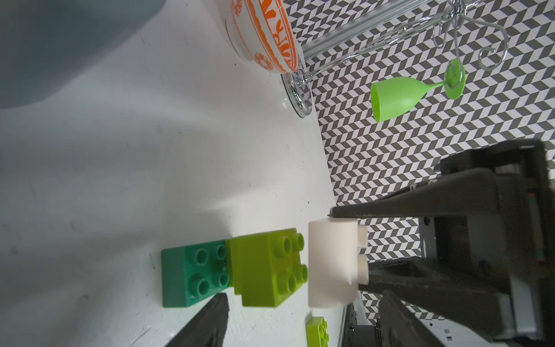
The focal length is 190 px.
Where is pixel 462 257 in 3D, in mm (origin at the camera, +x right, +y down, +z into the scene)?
(102, 40, 118)

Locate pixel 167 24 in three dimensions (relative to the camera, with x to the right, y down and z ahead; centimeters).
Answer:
(-10.1, -12.1, 15.4)

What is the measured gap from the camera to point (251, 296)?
97 mm

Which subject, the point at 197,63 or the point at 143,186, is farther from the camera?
the point at 197,63

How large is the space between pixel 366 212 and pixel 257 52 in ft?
0.711

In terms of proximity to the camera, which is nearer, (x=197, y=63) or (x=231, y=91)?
(x=197, y=63)

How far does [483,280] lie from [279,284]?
105 mm

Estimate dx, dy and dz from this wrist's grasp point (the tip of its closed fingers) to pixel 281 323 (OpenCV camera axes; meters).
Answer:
(-0.016, 0.096, 0.127)

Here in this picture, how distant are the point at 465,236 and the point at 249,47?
0.261m

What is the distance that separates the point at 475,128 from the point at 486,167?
603 millimetres

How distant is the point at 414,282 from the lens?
0.099 m

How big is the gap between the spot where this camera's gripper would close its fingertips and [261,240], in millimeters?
30

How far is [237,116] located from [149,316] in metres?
0.183

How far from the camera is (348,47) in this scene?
626mm

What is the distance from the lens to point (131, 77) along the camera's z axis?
119 millimetres

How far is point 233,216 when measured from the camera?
182mm

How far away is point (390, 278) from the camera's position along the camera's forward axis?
0.342 ft

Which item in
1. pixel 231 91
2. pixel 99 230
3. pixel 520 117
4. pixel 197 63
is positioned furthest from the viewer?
pixel 520 117

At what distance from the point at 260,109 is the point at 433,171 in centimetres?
55.7

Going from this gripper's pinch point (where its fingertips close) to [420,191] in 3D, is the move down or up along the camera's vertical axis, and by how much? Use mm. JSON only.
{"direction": "up", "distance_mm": 48}

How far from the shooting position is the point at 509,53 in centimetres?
49.9

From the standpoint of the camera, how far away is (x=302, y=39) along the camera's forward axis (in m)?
0.607

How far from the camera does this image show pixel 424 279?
10.4cm

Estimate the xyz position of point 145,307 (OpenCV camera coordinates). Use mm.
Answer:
(-80, 61, 103)

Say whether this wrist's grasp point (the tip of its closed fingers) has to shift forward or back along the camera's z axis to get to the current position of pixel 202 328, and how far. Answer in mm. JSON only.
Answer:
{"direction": "back", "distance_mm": 26}

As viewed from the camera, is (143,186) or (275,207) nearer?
(143,186)

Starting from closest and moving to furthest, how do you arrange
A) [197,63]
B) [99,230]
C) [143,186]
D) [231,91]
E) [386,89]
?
[99,230] → [143,186] → [197,63] → [231,91] → [386,89]
